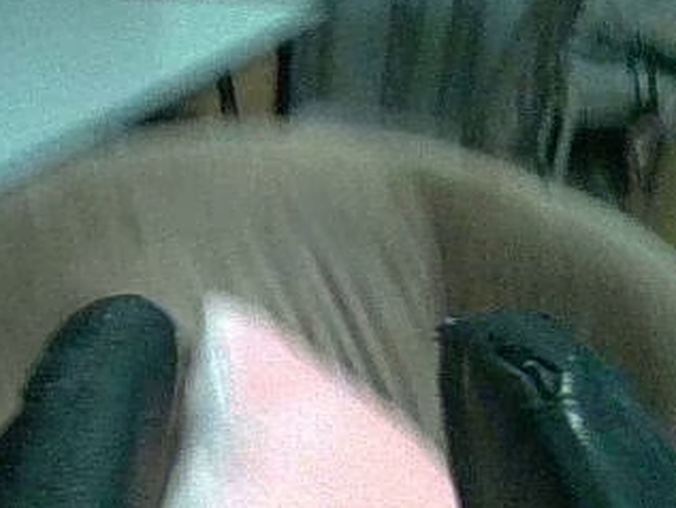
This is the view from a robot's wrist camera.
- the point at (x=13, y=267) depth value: 48 cm
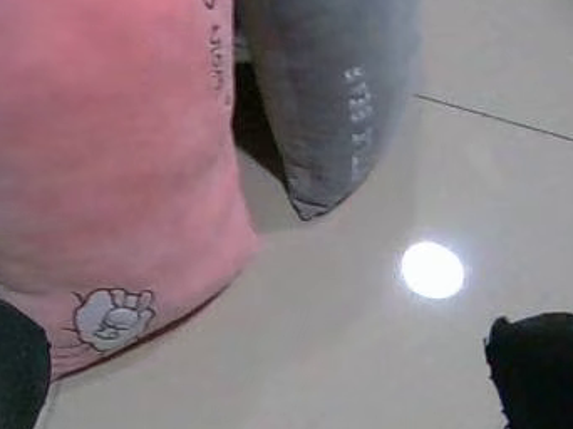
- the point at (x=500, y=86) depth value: 93 cm
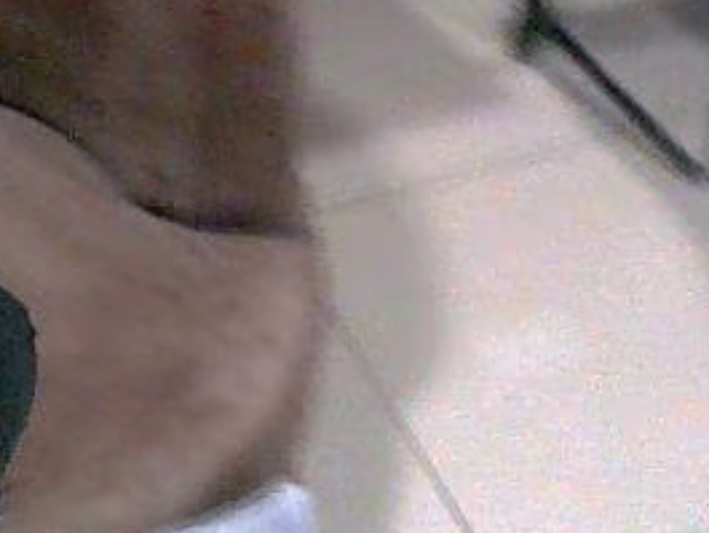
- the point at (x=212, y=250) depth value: 71 cm
